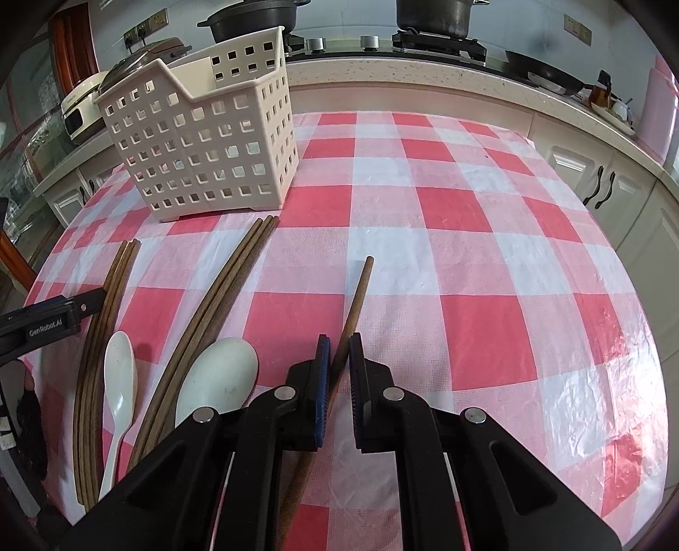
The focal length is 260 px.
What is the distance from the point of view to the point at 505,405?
104mm

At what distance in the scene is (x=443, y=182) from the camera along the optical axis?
221 mm

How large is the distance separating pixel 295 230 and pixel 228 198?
0.217ft

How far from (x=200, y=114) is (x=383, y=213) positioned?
0.15 m

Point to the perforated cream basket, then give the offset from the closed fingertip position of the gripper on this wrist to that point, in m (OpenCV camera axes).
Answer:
[204, 140], offset (-0.098, -0.136, 0.019)

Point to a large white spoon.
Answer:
(219, 373)

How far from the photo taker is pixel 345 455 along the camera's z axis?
9.9 cm

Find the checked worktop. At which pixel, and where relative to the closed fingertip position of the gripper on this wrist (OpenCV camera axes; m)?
[488, 271], offset (0.097, -0.042, 0.026)

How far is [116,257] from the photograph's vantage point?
0.602 feet

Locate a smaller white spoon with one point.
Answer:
[119,382]

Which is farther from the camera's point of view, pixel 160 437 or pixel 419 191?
pixel 419 191

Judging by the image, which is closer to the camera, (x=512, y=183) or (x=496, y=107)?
(x=512, y=183)

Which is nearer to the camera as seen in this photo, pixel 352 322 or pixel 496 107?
pixel 352 322

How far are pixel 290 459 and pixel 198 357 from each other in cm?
7.2

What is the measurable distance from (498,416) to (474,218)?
15.0 cm

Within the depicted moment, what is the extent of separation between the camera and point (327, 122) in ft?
1.09

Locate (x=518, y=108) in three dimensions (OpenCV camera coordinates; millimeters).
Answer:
(314, -305, 307)

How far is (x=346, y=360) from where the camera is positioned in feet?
0.42

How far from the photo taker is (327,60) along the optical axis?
0.29 m

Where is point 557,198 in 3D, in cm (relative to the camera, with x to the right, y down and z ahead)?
(24.4, -9.2, 20.9)

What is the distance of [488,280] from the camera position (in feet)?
0.49
